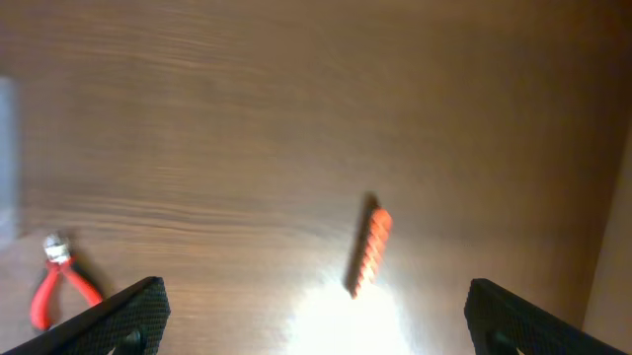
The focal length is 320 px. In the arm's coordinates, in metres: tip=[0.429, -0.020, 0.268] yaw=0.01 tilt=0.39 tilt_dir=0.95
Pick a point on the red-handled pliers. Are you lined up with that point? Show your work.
Red-handled pliers: at (60, 264)
Going straight down, the gripper lands at: (256, 180)
Error right in the picture ≈ -0.203 m
Error up in the picture ≈ -0.084 m
Picture right, in the arm's axes = (cos(yaw), sin(yaw)) = (cos(0.01), sin(0.01)) = (1.000, 0.010)
Picture up, in the arm's axes = (-sin(yaw), cos(yaw)) = (-0.010, 1.000)
Move = error right × picture right + error up × picture up = -0.203 × (1.000, 0.010) + (-0.084) × (-0.010, 1.000) = (-0.202, -0.086) m
Goal = tip + move = (0.429, -0.020) + (-0.202, -0.086) = (0.227, -0.106) m
Length of the move = √((-0.202)² + (-0.086)²) = 0.220 m
Lined up (within 0.02 m)? 0.220 ≥ 0.02, so no
